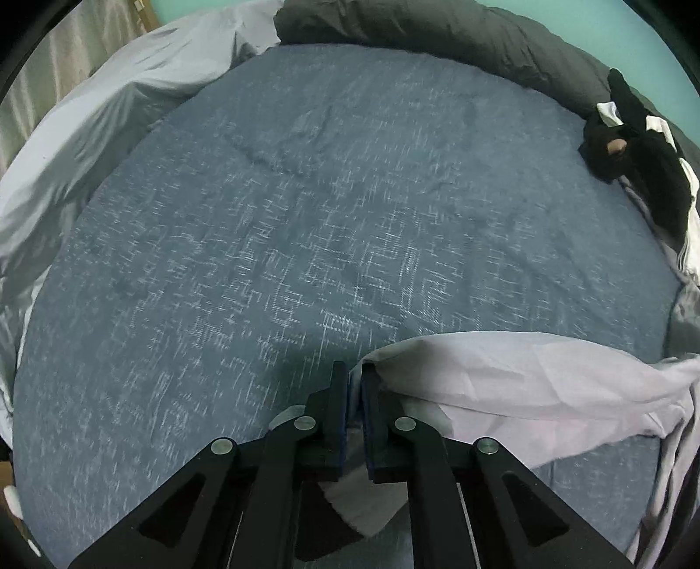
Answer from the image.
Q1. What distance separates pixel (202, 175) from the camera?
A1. 22.5 cm

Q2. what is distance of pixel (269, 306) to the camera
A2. 17.3 cm

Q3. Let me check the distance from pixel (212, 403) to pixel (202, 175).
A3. 21.8 cm

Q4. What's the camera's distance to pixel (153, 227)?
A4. 19.8 cm

